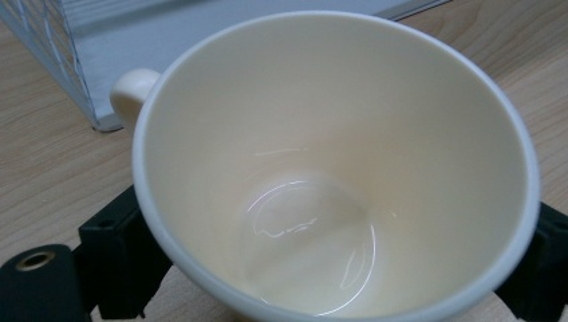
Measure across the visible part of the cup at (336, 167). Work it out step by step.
Real span: about 8.8 cm
Endpoints: (133, 167), (536, 167)
Apparent span = 536 - 133 = 403 px
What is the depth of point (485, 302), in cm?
11.2
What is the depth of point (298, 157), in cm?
12.3
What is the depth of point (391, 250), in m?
0.104
